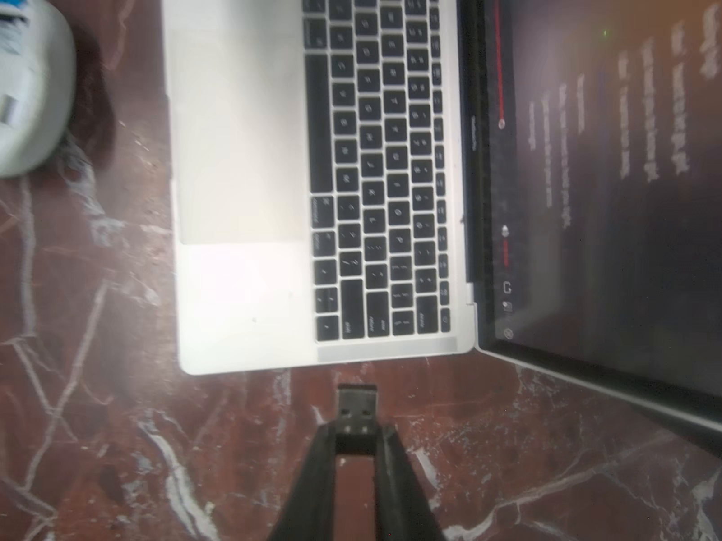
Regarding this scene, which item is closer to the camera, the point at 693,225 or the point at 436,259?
the point at 693,225

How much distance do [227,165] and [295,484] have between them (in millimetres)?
196

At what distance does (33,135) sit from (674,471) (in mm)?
530

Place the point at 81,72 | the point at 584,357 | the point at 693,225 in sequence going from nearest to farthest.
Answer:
the point at 693,225, the point at 584,357, the point at 81,72

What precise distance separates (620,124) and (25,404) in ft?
1.278

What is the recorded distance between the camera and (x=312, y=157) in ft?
0.710

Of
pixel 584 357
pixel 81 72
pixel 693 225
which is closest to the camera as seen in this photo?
pixel 693 225

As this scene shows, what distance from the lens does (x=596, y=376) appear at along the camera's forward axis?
0.163 meters

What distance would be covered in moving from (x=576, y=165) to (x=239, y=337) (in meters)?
0.227

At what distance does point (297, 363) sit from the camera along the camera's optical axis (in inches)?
8.55

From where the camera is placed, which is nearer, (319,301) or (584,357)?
(584,357)

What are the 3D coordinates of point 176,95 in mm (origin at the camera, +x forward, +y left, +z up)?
(204, 127, 112)

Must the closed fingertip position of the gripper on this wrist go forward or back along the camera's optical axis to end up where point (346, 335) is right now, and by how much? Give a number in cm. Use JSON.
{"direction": "forward", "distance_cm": 12.6}

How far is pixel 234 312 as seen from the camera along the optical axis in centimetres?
21.1

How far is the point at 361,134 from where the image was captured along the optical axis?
0.723 feet

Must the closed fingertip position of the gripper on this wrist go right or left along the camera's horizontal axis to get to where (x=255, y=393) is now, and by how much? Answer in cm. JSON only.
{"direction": "left", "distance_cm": 7.6}

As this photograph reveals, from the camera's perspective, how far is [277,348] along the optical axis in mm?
215

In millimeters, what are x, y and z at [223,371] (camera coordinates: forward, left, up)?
(210, 96, -66)

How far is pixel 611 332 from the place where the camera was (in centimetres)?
15.6

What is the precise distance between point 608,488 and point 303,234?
320mm

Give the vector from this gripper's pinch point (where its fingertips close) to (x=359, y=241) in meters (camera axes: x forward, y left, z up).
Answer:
(0.126, -0.001, 0.069)

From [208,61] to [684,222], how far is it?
0.278 meters

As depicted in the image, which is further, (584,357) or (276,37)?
(276,37)

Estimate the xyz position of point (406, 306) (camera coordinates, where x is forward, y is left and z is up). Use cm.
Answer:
(22.7, -3.3, -2.5)

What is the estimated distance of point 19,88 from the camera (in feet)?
0.552

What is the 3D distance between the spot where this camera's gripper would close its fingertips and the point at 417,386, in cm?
15.5

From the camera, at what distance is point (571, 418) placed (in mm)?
258
